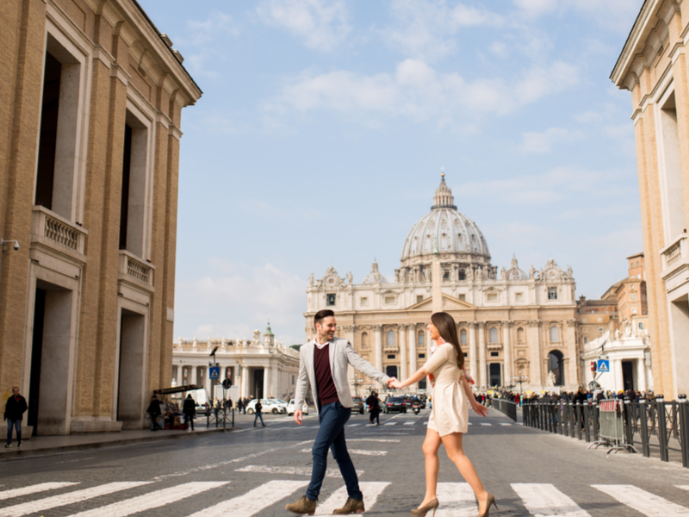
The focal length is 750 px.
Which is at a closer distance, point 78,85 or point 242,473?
point 242,473

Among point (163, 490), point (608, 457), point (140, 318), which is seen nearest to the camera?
point (163, 490)

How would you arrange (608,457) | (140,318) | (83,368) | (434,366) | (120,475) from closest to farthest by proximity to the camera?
(434,366) → (120,475) → (608,457) → (83,368) → (140,318)

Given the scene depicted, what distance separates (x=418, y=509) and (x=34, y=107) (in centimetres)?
1495

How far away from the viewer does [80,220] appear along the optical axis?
1999cm

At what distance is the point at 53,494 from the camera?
307 inches

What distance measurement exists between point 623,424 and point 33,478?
10.6 metres

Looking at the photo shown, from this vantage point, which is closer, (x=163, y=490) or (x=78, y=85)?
(x=163, y=490)

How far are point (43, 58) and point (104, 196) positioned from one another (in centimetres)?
464

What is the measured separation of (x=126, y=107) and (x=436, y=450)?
19.4 m

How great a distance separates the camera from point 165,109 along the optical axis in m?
26.7

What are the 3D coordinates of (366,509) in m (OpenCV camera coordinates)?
(0.20, 2.30, 6.84)

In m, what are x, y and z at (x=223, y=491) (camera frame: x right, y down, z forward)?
(-1.33, 2.56, 8.16)

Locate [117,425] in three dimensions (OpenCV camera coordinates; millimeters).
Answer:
(-6459, 4743, 21166)

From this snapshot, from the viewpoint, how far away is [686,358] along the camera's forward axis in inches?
828

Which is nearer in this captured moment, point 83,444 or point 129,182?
point 83,444

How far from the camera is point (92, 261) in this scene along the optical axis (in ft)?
67.3

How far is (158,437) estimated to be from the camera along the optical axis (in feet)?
66.6

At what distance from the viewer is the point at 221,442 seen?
19.2 metres

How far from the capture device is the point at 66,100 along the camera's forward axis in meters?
20.2

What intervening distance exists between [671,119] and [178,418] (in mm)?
18383

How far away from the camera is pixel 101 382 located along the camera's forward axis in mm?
20414

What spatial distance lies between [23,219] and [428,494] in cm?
1359
